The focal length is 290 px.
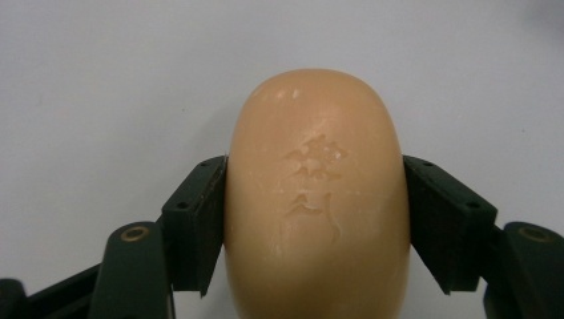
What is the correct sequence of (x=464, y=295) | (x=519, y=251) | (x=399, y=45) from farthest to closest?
(x=399, y=45) → (x=464, y=295) → (x=519, y=251)

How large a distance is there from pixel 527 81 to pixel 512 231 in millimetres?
130

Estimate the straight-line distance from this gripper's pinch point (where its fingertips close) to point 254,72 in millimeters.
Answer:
75

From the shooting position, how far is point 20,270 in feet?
0.417

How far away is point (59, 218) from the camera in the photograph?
0.134 meters

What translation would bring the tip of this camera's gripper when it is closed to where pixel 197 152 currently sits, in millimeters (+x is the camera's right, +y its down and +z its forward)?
(-51, -11, 29)

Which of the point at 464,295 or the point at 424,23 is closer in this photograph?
the point at 464,295

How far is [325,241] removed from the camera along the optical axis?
7.2cm

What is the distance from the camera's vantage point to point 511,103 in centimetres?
14.6

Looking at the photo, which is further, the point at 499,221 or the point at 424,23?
the point at 424,23

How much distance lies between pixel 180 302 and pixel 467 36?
19.9 cm

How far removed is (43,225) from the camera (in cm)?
13.3

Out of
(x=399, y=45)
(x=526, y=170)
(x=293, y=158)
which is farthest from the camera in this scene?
(x=399, y=45)

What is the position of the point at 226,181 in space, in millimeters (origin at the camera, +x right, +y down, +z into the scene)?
(-17, 7, 88)

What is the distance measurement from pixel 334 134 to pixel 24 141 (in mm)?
163

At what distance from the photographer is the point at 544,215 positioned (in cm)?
12.7

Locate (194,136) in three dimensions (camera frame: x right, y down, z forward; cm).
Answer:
(-4.4, -1.2, 14.6)

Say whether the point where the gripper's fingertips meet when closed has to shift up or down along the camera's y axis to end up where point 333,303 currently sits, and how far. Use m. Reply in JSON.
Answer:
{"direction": "down", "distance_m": 0.028}

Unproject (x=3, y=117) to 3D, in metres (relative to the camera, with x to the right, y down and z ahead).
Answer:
(-0.149, -0.023, 0.153)

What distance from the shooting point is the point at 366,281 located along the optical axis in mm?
73

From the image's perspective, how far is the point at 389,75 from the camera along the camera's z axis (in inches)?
6.06

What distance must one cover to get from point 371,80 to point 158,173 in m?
0.119

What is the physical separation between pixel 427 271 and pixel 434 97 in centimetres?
8.6

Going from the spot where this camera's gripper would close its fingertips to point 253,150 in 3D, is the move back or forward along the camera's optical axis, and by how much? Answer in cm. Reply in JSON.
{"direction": "back", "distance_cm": 3.1}

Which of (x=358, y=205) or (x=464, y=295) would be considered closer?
(x=358, y=205)

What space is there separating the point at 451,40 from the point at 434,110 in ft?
0.155

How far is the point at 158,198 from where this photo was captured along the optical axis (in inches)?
5.34
